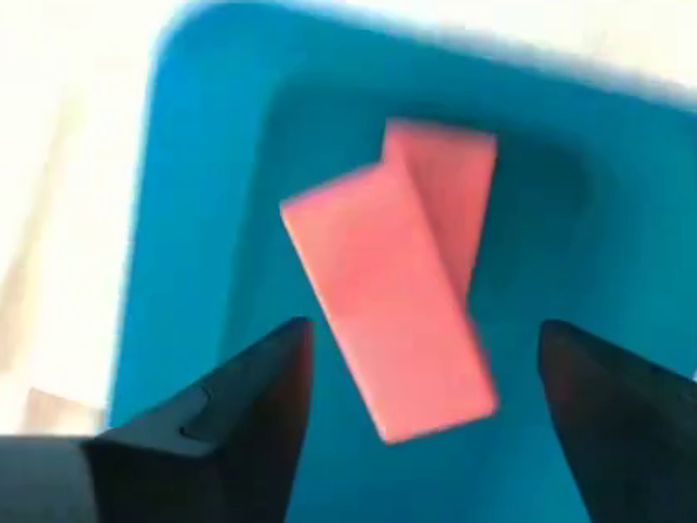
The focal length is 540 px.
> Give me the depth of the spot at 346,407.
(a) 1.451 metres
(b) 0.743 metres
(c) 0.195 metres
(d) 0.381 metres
c
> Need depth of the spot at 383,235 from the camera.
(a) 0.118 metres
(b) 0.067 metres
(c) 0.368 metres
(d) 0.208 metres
a
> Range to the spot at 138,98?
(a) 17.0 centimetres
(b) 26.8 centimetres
a
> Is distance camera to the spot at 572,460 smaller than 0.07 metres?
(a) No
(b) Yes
a
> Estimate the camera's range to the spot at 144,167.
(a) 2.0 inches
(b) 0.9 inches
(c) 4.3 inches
c
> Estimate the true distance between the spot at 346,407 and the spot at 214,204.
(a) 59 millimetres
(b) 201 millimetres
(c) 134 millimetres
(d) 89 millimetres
d
